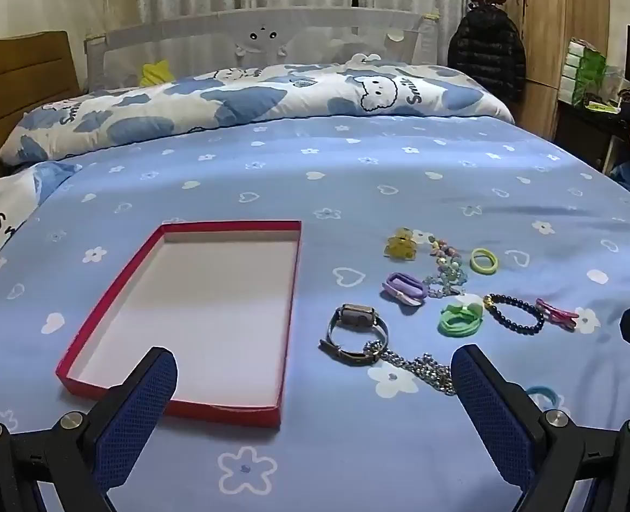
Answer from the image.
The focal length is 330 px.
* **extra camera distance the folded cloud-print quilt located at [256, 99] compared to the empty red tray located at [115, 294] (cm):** 64.5
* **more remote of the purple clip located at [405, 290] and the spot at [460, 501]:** purple clip located at [405, 290]
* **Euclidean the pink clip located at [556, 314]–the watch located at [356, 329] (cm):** 23.2
